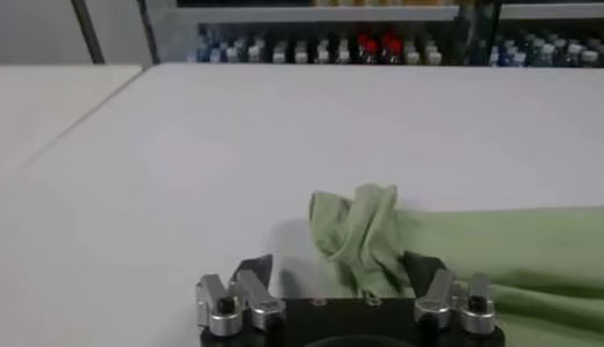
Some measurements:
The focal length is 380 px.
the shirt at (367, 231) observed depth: 25.0 cm
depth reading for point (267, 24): 138.9 cm
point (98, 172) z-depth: 34.1 cm
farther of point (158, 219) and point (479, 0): point (479, 0)
